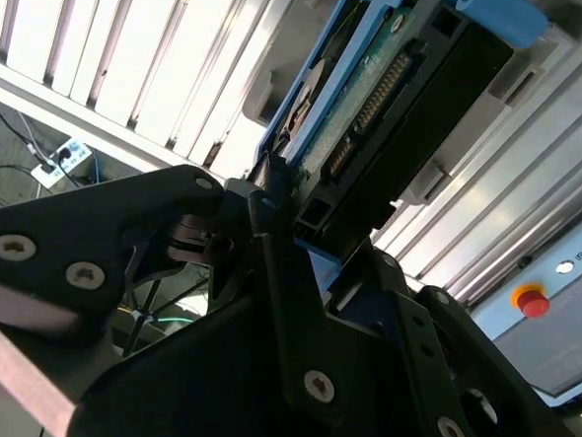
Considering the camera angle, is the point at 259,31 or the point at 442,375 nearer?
the point at 442,375

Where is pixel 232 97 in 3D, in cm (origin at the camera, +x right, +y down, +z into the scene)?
(-5.4, -11.1, 35.8)

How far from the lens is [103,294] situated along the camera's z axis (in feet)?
0.216

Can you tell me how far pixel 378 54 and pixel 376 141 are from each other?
2.6cm

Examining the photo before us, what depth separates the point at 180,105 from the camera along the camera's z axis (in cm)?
36.2

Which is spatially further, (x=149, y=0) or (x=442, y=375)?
(x=149, y=0)

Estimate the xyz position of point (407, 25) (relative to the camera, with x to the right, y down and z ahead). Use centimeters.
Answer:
(3.0, -5.0, 10.1)

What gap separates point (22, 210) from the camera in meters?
0.072

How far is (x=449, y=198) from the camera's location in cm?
41.4

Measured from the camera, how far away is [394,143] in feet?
0.343

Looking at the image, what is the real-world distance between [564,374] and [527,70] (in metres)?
0.417

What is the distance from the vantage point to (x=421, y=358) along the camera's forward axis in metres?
0.084

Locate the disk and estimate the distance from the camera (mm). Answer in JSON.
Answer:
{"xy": [393, 94], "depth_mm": 101}

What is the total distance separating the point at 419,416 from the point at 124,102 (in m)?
0.368

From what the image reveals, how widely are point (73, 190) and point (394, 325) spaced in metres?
0.079

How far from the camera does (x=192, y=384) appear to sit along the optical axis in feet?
0.205

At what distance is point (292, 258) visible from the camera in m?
0.094

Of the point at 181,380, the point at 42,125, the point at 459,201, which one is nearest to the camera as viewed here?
the point at 181,380
